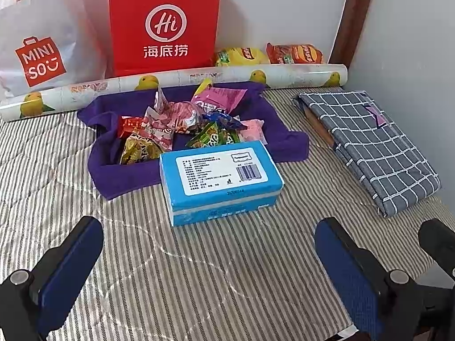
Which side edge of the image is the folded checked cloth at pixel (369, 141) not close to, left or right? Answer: left
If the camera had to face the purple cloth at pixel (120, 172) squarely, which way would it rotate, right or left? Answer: left
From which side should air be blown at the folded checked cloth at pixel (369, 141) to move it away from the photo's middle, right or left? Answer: left
